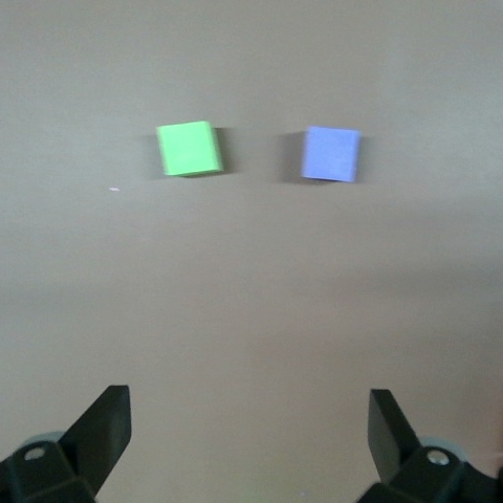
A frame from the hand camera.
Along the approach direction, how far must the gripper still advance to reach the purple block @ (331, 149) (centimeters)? around 35.0 cm
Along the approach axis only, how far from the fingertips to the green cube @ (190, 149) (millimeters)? around 350 mm
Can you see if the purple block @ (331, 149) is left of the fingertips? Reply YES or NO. NO
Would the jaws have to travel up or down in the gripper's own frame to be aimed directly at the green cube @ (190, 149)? up
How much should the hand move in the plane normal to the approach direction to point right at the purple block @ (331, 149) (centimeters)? right by 7.8 cm and up by 16.3 cm
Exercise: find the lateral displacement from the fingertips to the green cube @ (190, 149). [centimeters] left by 9.6 cm
